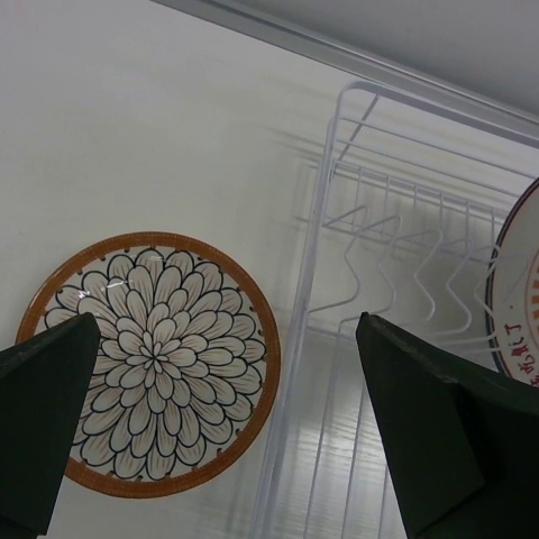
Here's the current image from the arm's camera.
<question>How far are the tips of the gripper jaws from the rack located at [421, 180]? Give it in cm.</question>
<answer>40.7 cm</answer>
<question>The distance from the gripper fingertips to the petal-patterned plate located at [184, 382] is what? Give it in cm.</question>
<answer>23.6 cm</answer>
